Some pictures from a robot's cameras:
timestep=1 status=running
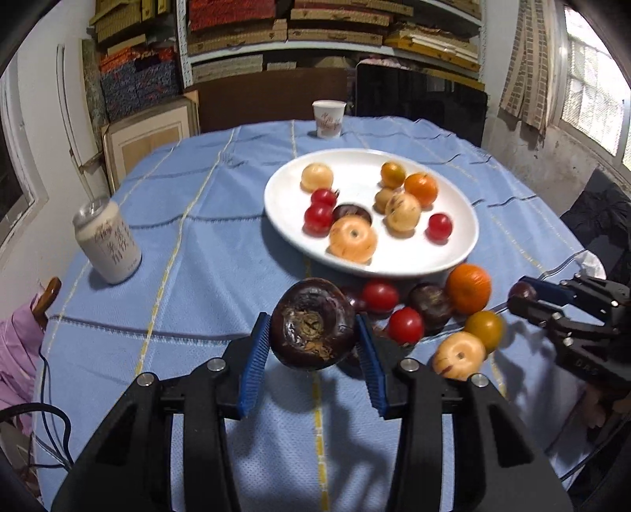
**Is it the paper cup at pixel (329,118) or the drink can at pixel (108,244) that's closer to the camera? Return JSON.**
{"answer": "drink can"}

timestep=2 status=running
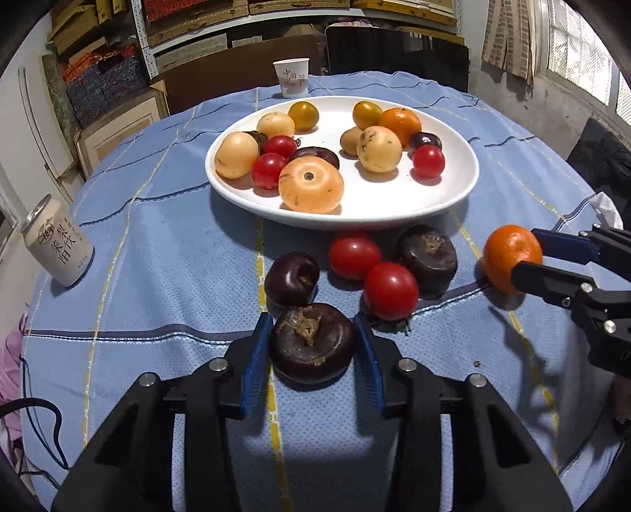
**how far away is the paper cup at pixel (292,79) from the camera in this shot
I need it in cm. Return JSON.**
{"answer_cm": 37.5}

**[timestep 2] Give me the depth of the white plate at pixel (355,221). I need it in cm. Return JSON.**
{"answer_cm": 12.6}

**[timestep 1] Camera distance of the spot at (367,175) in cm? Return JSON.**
{"answer_cm": 34.5}

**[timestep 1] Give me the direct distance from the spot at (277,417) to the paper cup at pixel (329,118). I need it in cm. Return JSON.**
{"answer_cm": 52.2}

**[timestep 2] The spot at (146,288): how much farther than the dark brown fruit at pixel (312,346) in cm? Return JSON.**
{"answer_cm": 5.0}

